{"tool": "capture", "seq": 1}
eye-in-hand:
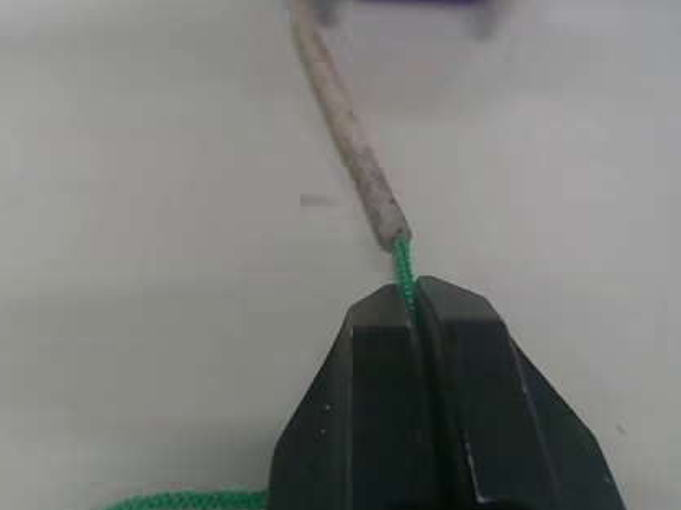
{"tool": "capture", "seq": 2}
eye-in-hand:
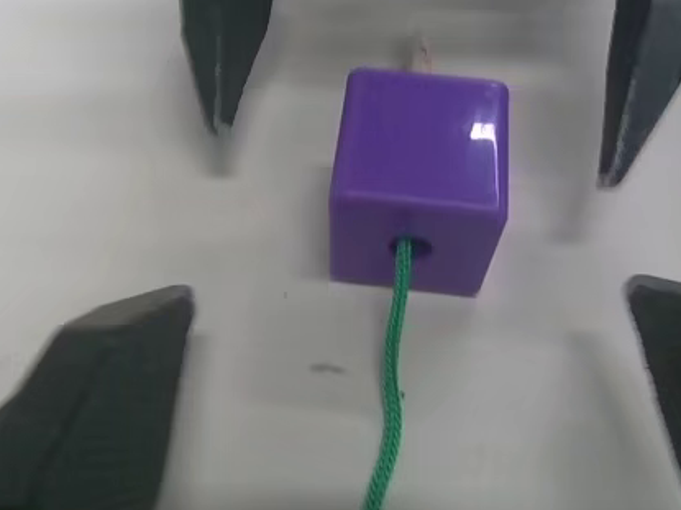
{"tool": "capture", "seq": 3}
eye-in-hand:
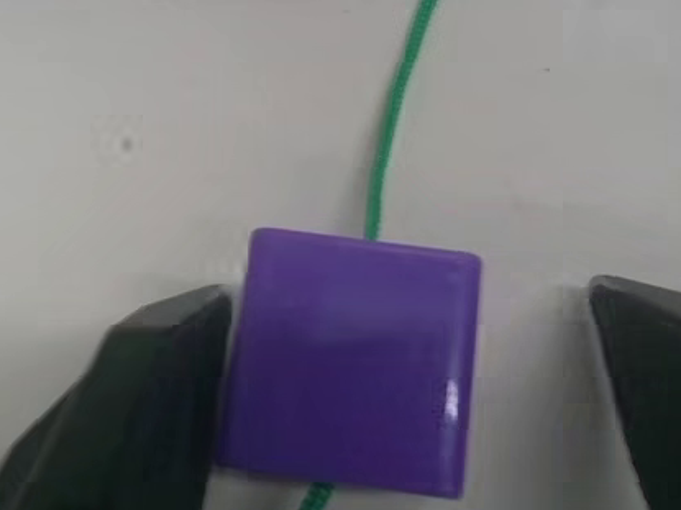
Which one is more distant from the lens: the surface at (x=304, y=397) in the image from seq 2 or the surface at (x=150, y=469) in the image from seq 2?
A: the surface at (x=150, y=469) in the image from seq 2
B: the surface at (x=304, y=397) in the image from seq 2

B

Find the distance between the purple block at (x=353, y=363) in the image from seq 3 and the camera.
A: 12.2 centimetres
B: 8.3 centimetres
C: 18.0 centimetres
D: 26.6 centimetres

B

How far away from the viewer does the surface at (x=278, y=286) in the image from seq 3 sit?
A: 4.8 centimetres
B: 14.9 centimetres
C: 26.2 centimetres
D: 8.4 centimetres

D

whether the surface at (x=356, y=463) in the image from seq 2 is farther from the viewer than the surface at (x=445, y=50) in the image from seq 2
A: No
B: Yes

A

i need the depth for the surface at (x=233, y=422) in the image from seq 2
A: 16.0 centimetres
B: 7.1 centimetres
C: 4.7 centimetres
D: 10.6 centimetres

D

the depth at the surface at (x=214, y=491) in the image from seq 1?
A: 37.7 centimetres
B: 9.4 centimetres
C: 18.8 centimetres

B

